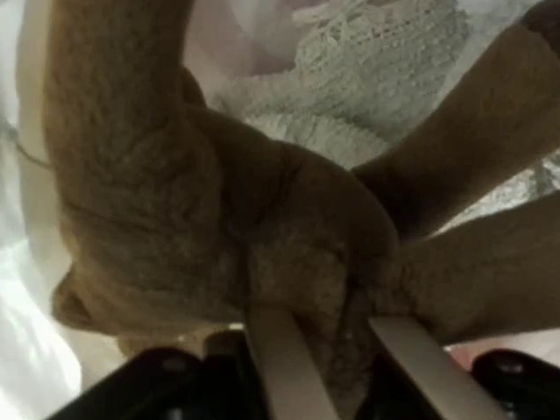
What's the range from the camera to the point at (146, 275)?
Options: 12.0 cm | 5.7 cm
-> 12.0 cm
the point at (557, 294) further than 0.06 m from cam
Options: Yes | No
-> Yes
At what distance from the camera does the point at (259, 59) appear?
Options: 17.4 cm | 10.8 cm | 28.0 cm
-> 28.0 cm
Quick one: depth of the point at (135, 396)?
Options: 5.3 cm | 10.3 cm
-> 10.3 cm
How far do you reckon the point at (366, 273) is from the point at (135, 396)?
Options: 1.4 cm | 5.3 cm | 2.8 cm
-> 5.3 cm
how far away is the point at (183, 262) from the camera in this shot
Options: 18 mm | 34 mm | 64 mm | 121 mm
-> 121 mm
